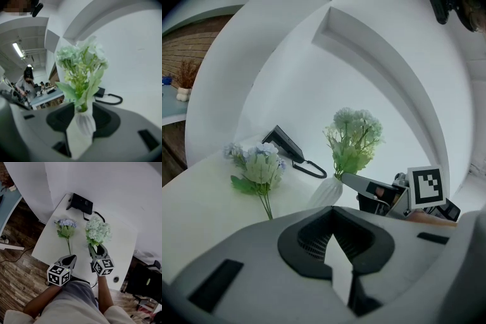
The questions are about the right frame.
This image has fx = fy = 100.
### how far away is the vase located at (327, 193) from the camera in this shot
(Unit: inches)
The camera sees the vase located at (327, 193) at a depth of 8.4 inches.

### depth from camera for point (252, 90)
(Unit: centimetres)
Point (252, 90) sits 24.1 centimetres from the camera.

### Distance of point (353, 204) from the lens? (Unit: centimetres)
The z-distance from the camera to point (353, 204) is 40.0 centimetres.

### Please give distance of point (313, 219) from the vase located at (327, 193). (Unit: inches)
The actual distance between point (313, 219) and the vase located at (327, 193) is close to 5.4 inches.

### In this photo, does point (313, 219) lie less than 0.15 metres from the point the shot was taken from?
Yes

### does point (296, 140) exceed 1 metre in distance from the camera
No

